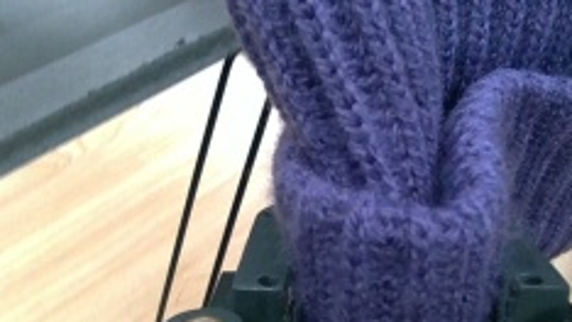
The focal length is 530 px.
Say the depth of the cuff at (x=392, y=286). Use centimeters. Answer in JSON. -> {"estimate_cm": 6.6}
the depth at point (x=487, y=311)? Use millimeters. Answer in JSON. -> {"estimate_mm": 72}
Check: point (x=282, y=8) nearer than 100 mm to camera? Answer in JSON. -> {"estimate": true}
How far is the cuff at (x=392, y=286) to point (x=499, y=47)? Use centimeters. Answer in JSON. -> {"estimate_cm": 4.3}
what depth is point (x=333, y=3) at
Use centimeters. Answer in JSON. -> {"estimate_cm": 6.5}
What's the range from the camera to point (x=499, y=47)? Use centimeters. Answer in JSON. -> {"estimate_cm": 8.3}
